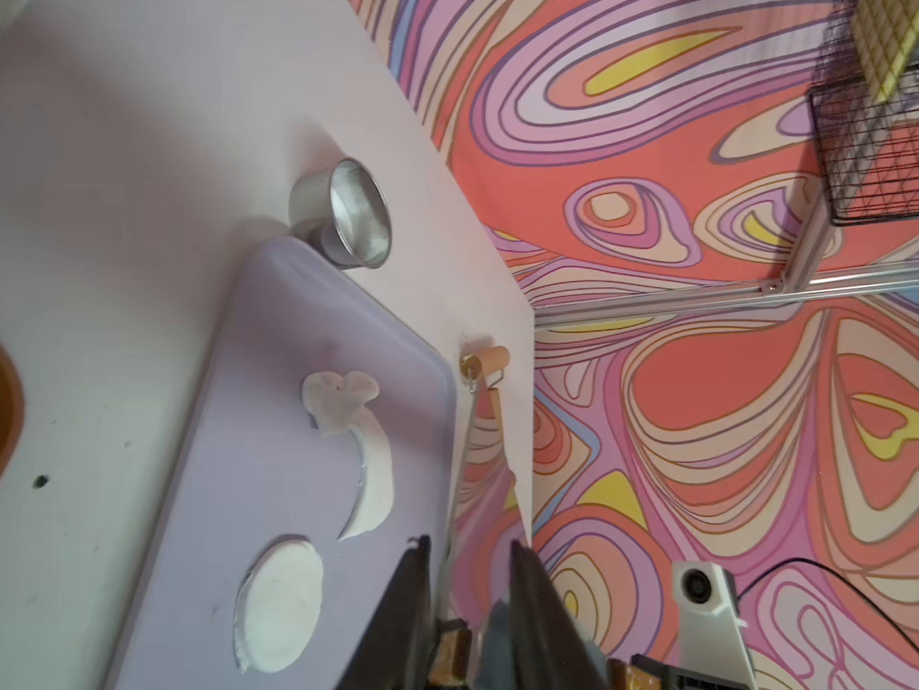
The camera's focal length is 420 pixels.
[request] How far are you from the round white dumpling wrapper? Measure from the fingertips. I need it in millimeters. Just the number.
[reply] 206
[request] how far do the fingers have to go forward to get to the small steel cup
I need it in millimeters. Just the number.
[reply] 241
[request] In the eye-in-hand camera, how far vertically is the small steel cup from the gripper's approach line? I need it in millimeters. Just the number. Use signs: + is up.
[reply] 35
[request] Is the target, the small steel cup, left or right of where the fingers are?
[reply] left
